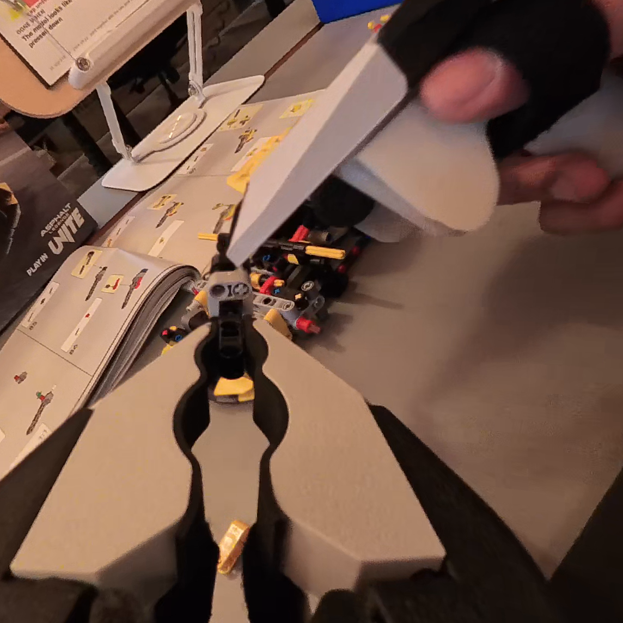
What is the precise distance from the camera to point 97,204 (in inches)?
22.20

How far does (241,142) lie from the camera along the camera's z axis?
487 mm

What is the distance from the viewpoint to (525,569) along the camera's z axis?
6.6 cm

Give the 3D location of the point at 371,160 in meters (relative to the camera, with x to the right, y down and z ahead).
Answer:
(0.014, -0.040, 0.131)

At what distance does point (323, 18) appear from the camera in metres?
0.636

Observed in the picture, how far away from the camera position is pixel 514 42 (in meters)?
0.123

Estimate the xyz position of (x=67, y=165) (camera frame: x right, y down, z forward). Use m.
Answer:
(-1.988, -1.150, 3.401)

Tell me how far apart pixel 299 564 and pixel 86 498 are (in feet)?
0.122

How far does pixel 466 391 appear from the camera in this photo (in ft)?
0.659

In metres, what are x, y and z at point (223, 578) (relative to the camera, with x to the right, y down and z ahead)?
(-0.039, 0.117, 0.174)

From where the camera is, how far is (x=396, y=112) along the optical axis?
0.131 meters

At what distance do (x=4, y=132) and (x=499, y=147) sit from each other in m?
0.470

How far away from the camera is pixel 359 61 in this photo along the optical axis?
122 millimetres

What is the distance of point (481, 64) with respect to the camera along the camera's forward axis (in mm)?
123
